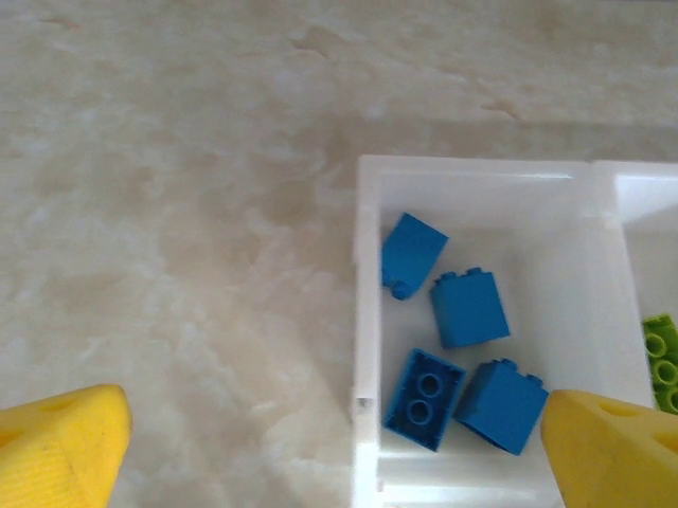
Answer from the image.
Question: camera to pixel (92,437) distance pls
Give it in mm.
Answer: around 81 mm

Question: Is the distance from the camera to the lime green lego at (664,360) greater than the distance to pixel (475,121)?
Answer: no

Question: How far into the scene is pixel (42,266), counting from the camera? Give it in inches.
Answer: around 11.1 in

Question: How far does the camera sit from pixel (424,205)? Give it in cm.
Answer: around 25.1 cm

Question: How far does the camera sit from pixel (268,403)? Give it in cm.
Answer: around 25.7 cm

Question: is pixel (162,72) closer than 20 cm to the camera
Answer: no

